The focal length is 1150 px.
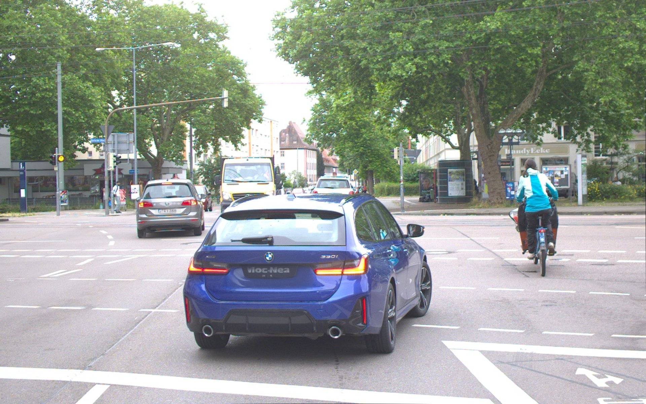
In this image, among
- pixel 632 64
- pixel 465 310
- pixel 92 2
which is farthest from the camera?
pixel 92 2

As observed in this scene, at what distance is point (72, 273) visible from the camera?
20.3m

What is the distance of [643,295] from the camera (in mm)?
15486

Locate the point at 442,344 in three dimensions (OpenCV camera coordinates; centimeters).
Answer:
(120, 144, 1141)

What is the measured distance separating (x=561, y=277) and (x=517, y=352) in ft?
24.0

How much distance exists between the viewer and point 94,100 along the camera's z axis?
244 ft

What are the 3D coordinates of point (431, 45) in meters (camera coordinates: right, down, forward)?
(5.03, -6.87, 52.49)

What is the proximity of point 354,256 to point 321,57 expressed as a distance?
154ft

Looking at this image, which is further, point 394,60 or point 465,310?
point 394,60

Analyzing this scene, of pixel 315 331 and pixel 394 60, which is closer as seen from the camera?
pixel 315 331

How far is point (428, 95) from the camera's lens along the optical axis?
75.4 m

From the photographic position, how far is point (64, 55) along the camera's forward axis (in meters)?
71.4

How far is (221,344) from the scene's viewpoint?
33.4ft

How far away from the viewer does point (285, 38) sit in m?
58.6

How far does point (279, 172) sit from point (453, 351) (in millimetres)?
32913

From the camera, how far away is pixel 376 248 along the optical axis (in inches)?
391

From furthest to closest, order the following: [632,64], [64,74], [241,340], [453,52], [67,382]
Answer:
[64,74] → [632,64] → [453,52] → [241,340] → [67,382]

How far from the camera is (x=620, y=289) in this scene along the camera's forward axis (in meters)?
16.1

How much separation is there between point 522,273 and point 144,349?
29.6 feet

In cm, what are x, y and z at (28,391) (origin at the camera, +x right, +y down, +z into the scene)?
(-221, 145, 872)

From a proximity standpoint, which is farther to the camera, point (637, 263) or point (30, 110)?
point (30, 110)

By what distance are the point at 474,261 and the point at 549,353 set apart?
1013cm

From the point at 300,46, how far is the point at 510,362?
47.4m
